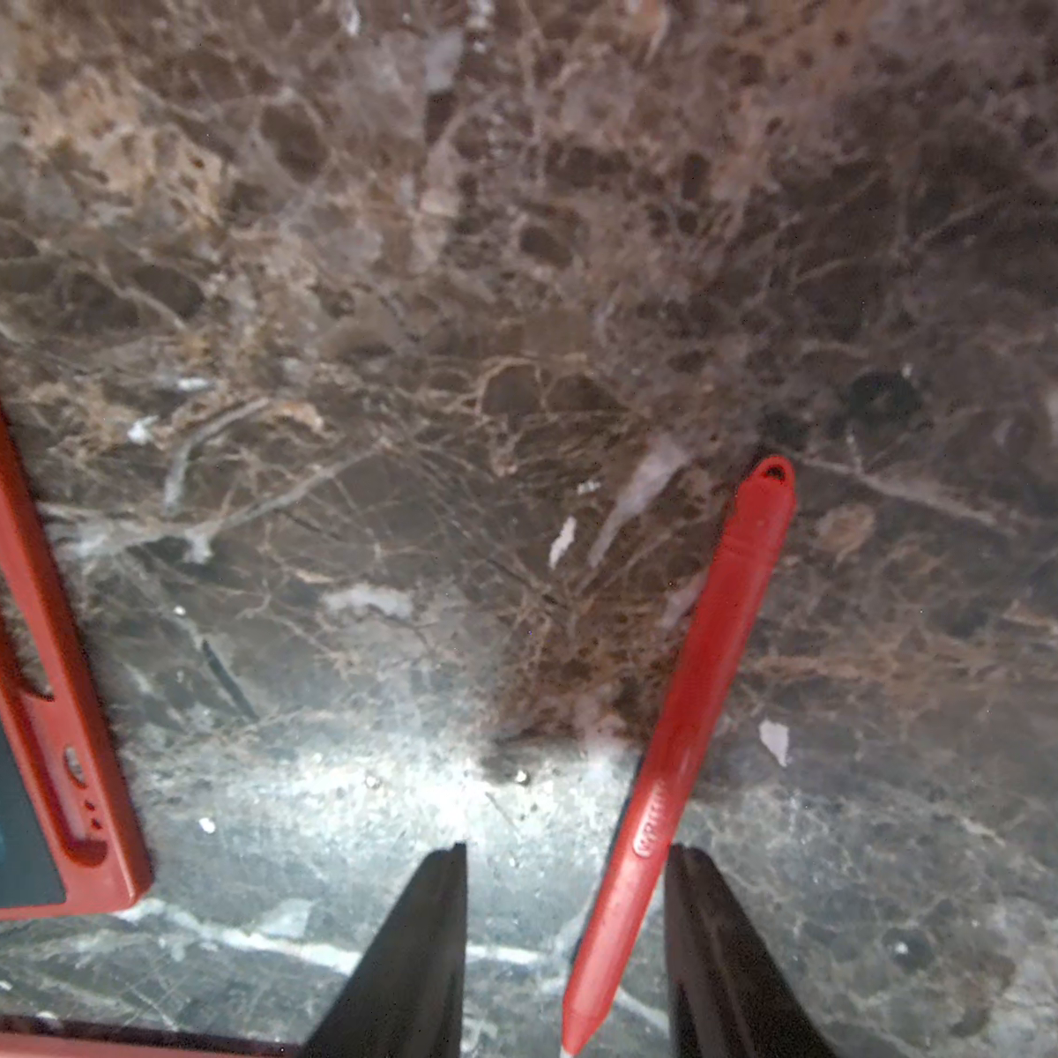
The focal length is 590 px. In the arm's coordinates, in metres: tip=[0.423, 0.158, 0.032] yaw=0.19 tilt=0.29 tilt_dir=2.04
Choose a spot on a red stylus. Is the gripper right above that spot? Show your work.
Red stylus: pixel (754, 534)
Where the gripper would land: (571, 816)
Gap right in the picture ≈ 0.029 m
Gap up in the picture ≈ 0.051 m
Picture right, in the arm's axes = (cos(yaw), sin(yaw)) = (cos(0.19), sin(0.19)) = (0.982, 0.189)
Picture up, in the arm's axes = (-sin(yaw), cos(yaw)) = (-0.189, 0.982)
Move = gap right × picture right + gap up × picture up = 0.029 × (0.982, 0.189) + 0.051 × (-0.189, 0.982) = (0.019, 0.056) m
New position = tip + move = (0.423, 0.158) + (0.019, 0.056) = (0.442, 0.214) m
Distance to move = √(0.019² + 0.056²) = 0.059 m
Lined up (within 0.02 m)? 0.059 ≥ 0.02, so no
